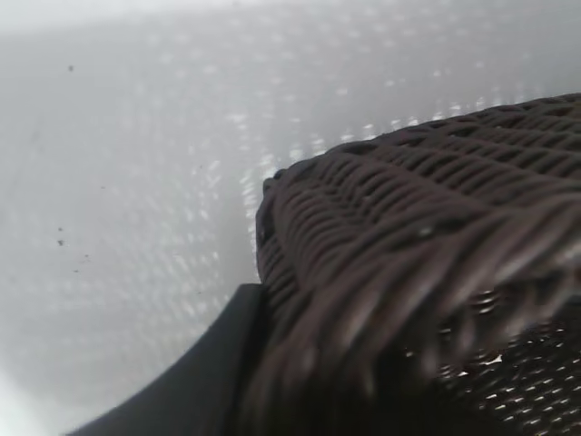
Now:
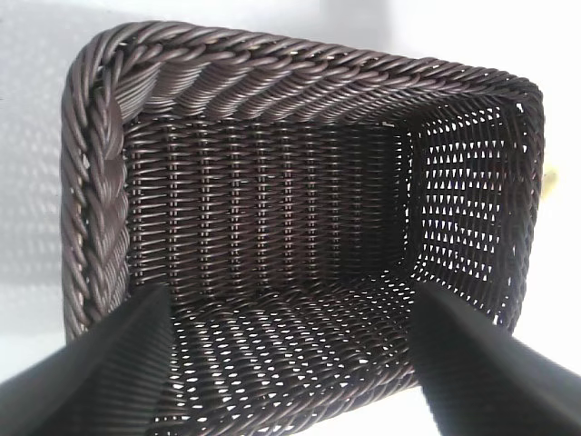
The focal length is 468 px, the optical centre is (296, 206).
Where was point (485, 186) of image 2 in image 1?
out of view
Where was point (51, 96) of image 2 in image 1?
[170, 166]
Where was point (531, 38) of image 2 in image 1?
out of view
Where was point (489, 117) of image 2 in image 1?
out of view
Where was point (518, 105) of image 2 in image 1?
out of view
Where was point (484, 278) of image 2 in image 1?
out of view
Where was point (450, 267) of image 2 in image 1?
out of view
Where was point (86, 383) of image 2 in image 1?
on the gripper
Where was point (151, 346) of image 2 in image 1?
on the gripper
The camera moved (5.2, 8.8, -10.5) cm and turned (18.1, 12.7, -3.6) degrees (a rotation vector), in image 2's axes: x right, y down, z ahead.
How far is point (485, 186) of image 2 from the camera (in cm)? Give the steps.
Match in image 1: out of view, so can't triangulate
Estimated depth ≈ 30.4 cm
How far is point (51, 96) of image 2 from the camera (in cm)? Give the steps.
Match in image 1: (170, 166)
Lens distortion: small
Corrected for the turn = (170, 166) rotated by (-18.1, -12.7, 3.6) degrees = (43, 307)
Parallax in y = 307 - 96 = 211 px
Pixels from centre = 307 - 206 = 101 px
Depth = (focal length · move down - pixels from centre · move ahead) / parallax = (468 · 8.8 - 101 · (-10.5)) / 211 = (4118.4 - (-1060.5)) / 211 = 5178.9 / 211 = 24.5 cm
